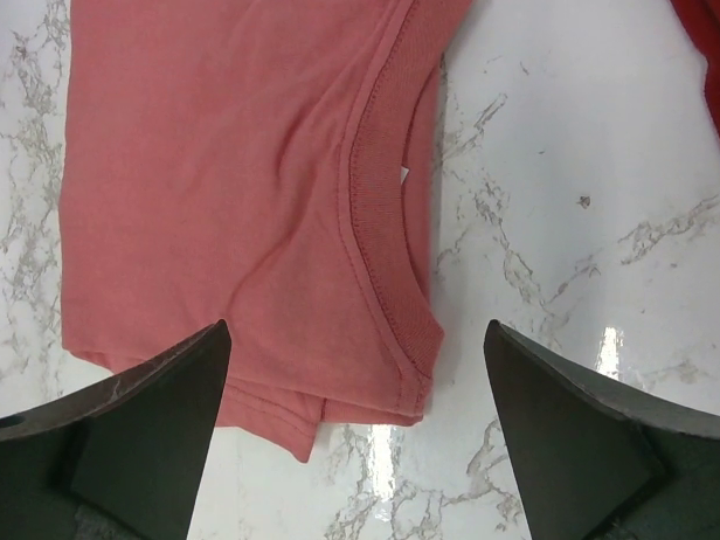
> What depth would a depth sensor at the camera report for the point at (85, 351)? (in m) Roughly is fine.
About 0.27 meters.
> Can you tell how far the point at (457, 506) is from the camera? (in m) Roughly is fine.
Somewhere near 0.21 meters.
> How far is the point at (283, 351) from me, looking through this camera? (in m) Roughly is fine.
0.22 meters, roughly.
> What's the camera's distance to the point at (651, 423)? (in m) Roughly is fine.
I'd say 0.07 meters.
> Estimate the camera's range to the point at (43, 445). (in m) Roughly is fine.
Maybe 0.06 meters.
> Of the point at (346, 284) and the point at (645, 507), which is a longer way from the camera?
The point at (346, 284) is further away.
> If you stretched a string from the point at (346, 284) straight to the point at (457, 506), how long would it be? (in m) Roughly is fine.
Just about 0.11 meters.
